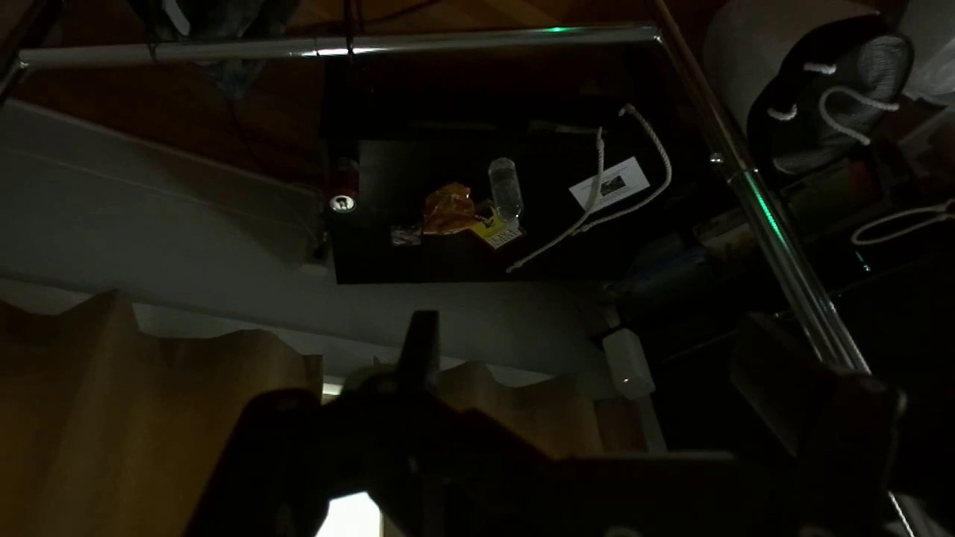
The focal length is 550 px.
depth of the orange packet seen at column 448, row 209 = 128 centimeters
point-to-point distance the orange packet seen at column 448, row 209–the bottle seen at column 506, row 186 = 15 centimeters
width (the orange packet seen at column 448, row 209) = 12 centimeters
the bottle seen at column 506, row 186 camera distance = 125 centimeters
